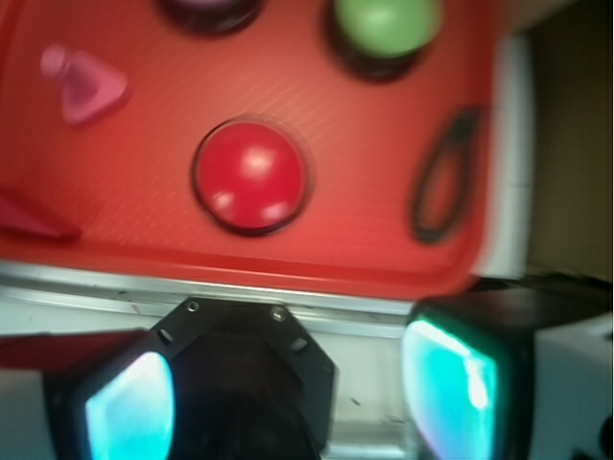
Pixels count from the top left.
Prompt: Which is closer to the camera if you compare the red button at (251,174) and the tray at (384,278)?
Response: the red button

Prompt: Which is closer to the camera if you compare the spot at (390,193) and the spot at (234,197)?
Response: the spot at (234,197)

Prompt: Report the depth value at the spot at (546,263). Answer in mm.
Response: 253 mm

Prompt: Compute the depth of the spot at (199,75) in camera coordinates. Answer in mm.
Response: 226 mm

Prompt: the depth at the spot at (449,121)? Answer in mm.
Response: 249 mm

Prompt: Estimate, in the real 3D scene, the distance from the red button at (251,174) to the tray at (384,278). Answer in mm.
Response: 128 mm

